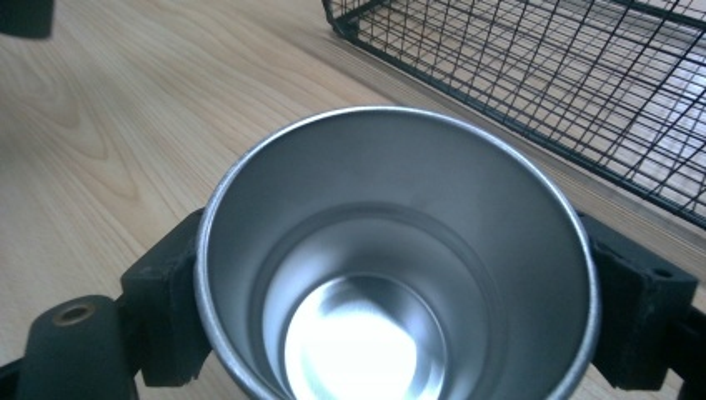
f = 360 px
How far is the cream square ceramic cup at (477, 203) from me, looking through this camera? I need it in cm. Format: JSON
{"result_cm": null}

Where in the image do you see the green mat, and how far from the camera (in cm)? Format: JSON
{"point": null, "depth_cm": null}

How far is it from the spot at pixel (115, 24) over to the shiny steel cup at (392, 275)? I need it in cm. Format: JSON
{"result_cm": 31.9}

